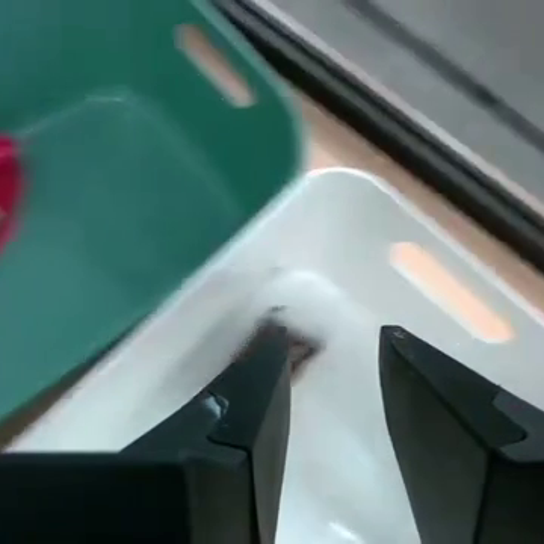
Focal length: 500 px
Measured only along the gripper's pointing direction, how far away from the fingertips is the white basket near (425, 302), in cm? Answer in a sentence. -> In the gripper's forward direction, the gap from the tips to the white basket near (425, 302) measures 9.4 cm.
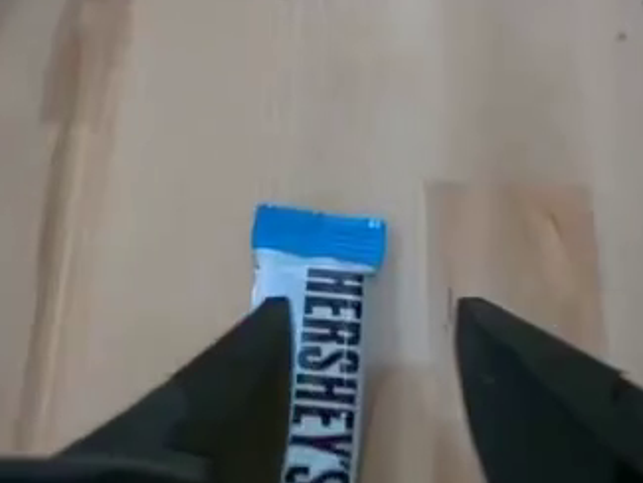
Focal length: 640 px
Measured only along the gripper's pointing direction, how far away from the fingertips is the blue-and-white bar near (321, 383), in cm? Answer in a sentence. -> In the gripper's forward direction, the gap from the tips to the blue-and-white bar near (321, 383) measures 2.9 cm.
